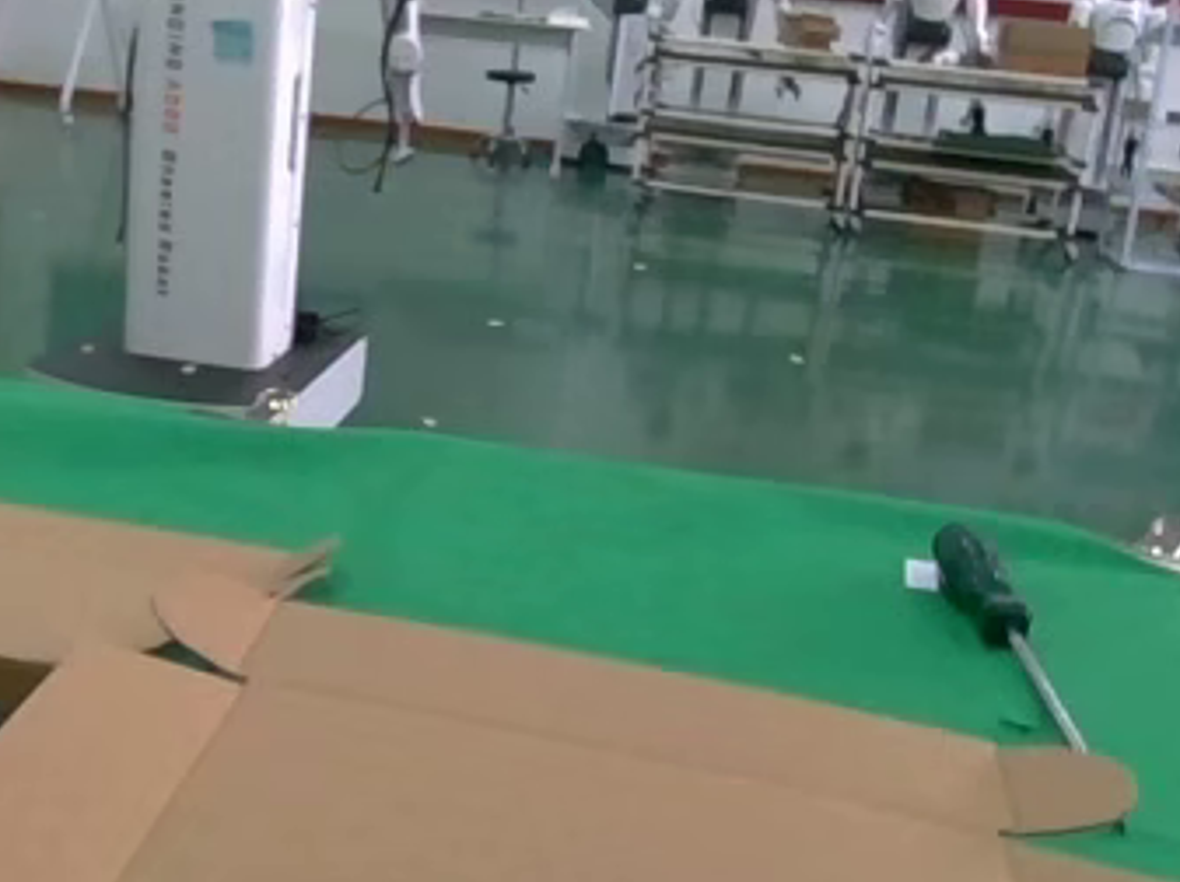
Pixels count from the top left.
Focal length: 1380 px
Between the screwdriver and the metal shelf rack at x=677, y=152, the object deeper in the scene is the metal shelf rack.
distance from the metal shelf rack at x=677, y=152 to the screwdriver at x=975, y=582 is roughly 592.5 cm
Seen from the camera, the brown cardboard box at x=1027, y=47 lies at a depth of 601.9 cm.
